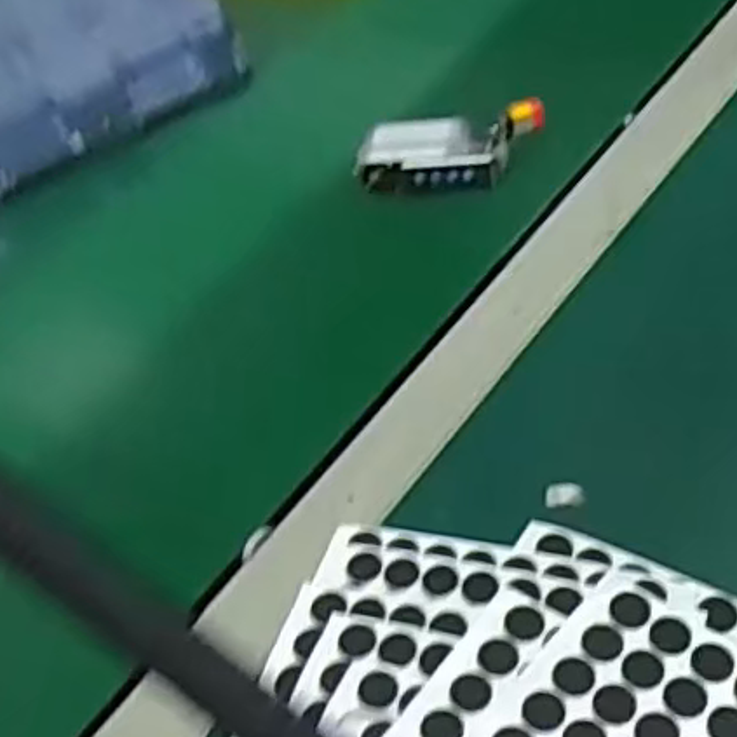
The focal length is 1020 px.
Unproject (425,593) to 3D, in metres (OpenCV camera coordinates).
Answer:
(0.023, 0.089, 0.396)

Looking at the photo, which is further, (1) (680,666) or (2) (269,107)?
(2) (269,107)

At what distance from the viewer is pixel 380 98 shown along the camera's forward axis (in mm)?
917

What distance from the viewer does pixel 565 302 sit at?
0.498 m

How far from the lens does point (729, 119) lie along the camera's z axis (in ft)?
1.829

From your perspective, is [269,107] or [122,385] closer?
[269,107]

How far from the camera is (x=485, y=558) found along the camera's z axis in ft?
1.317

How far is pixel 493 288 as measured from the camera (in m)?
0.506

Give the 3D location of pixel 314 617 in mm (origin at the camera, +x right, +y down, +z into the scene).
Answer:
(-21, 99, 399)

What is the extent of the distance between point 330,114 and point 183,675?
0.609 m

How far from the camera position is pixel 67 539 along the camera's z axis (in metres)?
0.949

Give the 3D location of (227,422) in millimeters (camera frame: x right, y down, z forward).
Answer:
(-138, 56, 1026)

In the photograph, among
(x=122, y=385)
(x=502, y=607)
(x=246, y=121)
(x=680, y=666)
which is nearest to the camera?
(x=680, y=666)

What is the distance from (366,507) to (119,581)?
648 millimetres

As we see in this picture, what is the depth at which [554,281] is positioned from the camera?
0.506 meters

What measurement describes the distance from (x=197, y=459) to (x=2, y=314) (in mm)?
269

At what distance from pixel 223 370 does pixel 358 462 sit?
56.7cm

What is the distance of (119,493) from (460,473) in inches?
23.91

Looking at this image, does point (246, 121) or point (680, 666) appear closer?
point (680, 666)

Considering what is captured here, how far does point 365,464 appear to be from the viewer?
0.458 metres

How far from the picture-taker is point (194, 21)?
0.711 m

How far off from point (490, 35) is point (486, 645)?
0.528 m

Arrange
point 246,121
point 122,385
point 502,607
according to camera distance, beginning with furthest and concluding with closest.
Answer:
point 122,385 → point 246,121 → point 502,607
